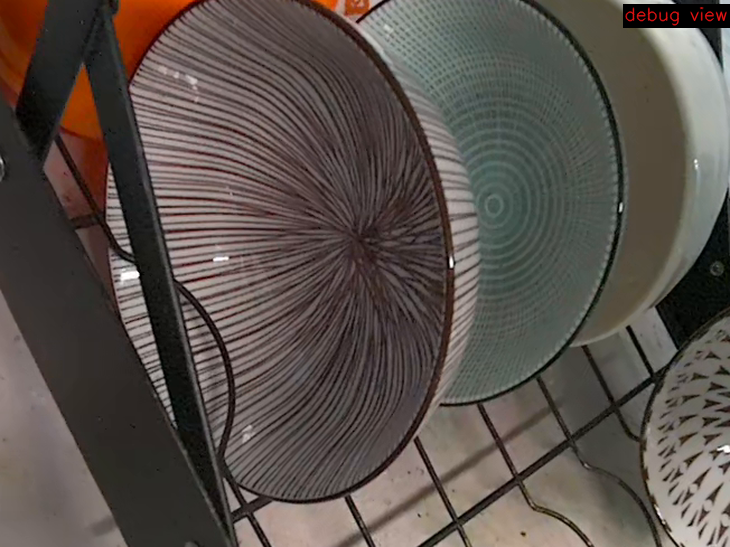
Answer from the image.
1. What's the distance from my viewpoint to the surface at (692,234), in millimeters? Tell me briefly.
Looks like 252 mm.
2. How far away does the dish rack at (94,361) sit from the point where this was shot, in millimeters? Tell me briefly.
It's roughly 165 mm from the lens.
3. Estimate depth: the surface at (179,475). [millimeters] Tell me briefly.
Roughly 151 mm.
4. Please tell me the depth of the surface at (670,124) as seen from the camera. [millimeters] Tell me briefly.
Somewhere near 241 mm.
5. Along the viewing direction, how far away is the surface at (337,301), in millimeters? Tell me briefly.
Roughly 229 mm.
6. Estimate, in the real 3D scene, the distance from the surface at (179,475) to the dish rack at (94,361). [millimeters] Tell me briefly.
The distance is about 33 mm.
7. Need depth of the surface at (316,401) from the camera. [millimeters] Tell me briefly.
Close to 218 mm.
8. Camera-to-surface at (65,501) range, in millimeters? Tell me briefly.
That's 202 mm.
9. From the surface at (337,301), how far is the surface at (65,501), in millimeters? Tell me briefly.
Somewhere around 96 mm.
